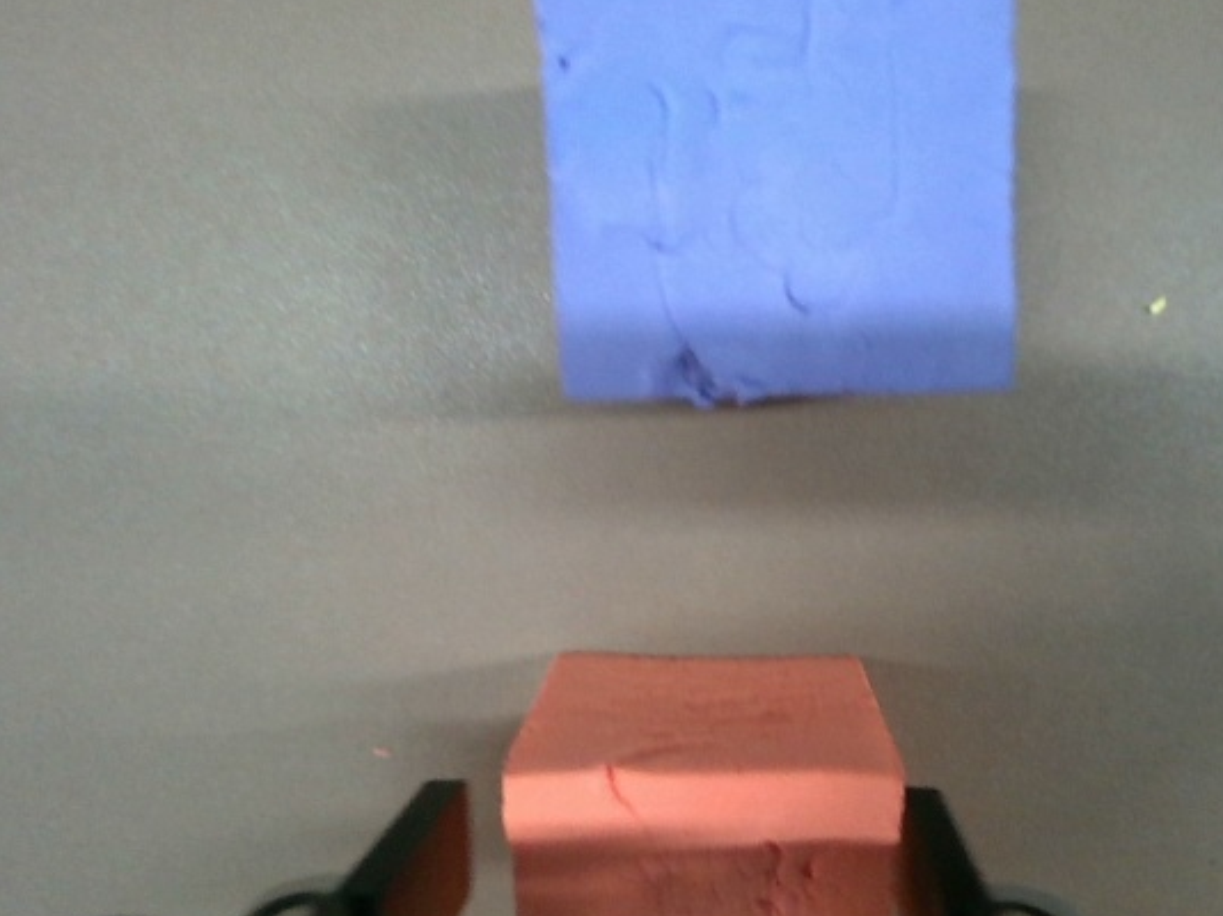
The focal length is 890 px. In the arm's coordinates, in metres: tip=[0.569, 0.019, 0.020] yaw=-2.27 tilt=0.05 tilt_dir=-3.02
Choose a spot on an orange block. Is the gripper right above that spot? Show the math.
Orange block: at (701, 814)
Going straight down, the gripper lands at: (682, 851)
Gap right in the picture ≈ 0.004 m
Gap up in the picture ≈ 0.022 m
Picture right, in the arm's axes = (cos(yaw), sin(yaw)) = (cos(-2.27), sin(-2.27)) = (-0.644, -0.765)
Picture up, in the arm's axes = (-sin(yaw), cos(yaw)) = (0.765, -0.644)
Move = gap right × picture right + gap up × picture up = 0.004 × (-0.644, -0.765) + 0.022 × (0.765, -0.644) = (0.014, -0.017) m
New position = tip + move = (0.569, 0.019) + (0.014, -0.017) = (0.583, 0.002) m
Length of the move = √(0.014² + (-0.017)²) = 0.022 m
Lined up (within 0.02 m)? 0.022 ≥ 0.02, so no
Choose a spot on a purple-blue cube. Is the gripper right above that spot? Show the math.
Purple-blue cube: at (784, 129)
Going straight down, the gripper lands at: (682, 851)
Gap right in the picture ≈ 0.018 m
Gap up in the picture ≈ 0.117 m
Picture right, in the arm's axes = (cos(yaw), sin(yaw)) = (cos(-2.27), sin(-2.27)) = (-0.644, -0.765)
Picture up, in the arm's axes = (-sin(yaw), cos(yaw)) = (0.765, -0.644)
Move = gap right × picture right + gap up × picture up = 0.018 × (-0.644, -0.765) + 0.117 × (0.765, -0.644) = (0.078, -0.089) m
New position = tip + move = (0.569, 0.019) + (0.078, -0.089) = (0.647, -0.070) m
Length of the move = √(0.078² + (-0.089)²) = 0.118 m
Lined up (within 0.02 m)? 0.118 ≥ 0.02, so no
